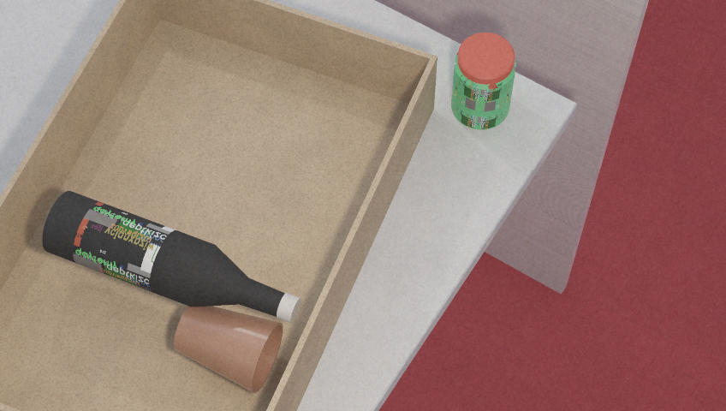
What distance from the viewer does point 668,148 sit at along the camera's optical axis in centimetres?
274.5

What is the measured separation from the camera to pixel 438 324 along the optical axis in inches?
101.15

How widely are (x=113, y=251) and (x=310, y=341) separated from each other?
0.245m

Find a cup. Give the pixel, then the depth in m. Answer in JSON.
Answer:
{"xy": [229, 343], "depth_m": 1.536}

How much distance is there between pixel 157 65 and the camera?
1.809 meters

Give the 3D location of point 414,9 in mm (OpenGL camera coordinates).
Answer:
(80, 302, -2110)

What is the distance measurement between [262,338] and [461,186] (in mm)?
349

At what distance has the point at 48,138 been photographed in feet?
5.372

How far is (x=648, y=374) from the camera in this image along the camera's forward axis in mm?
2518

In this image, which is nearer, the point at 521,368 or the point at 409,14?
the point at 409,14

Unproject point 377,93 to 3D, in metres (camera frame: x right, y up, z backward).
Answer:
(0.020, 0.146, -1.784)

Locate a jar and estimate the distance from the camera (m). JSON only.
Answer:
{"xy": [483, 80], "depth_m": 1.659}

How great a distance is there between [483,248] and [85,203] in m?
0.487

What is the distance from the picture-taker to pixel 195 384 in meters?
1.597

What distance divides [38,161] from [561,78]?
0.800m

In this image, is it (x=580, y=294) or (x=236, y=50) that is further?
(x=580, y=294)

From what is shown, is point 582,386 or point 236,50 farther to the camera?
point 582,386

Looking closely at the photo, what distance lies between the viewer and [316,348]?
1.569 meters

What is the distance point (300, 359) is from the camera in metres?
1.499
